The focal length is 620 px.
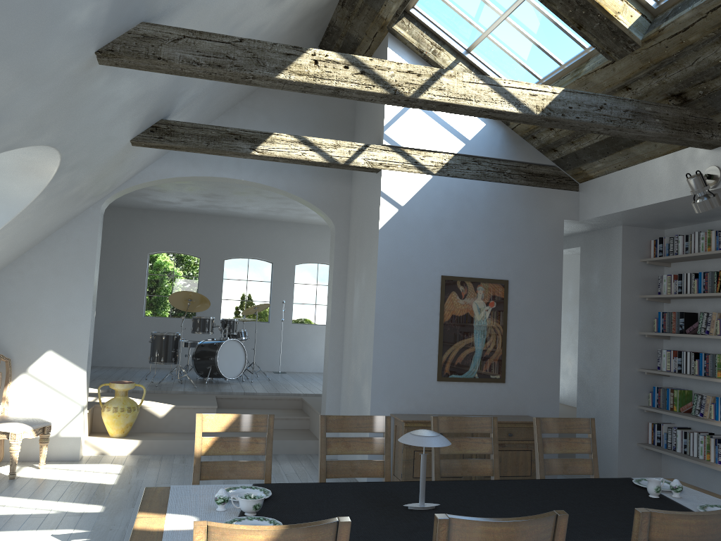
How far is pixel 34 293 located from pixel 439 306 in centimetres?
417

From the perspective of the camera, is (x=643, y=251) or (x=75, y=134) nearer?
(x=75, y=134)

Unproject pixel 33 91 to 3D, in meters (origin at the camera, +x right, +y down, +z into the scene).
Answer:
(-1.88, -1.03, 3.59)

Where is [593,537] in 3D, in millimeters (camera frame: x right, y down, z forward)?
(985, 1128, 2642)

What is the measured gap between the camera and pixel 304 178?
286 inches

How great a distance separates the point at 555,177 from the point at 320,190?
2627 millimetres

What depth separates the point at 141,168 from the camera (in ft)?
22.0

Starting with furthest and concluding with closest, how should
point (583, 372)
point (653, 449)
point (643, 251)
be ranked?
point (583, 372) → point (643, 251) → point (653, 449)

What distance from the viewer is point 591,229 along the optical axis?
7218 millimetres

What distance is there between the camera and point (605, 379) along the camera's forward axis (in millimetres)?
6901

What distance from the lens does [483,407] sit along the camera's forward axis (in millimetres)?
6269

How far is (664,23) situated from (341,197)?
3914mm

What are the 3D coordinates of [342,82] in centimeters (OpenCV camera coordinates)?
(-12, -122, 405)

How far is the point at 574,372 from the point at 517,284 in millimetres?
3498

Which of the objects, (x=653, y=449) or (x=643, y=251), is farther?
(x=643, y=251)

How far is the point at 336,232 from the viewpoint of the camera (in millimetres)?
7309

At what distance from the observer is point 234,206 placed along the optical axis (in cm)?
1084

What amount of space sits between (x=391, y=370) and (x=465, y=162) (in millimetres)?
2253

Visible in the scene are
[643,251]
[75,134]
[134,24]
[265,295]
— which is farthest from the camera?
[265,295]

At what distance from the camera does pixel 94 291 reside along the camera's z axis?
6.70 metres

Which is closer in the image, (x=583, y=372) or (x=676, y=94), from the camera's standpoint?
(x=676, y=94)

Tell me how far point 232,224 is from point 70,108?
7.99 m

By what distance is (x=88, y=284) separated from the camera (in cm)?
660
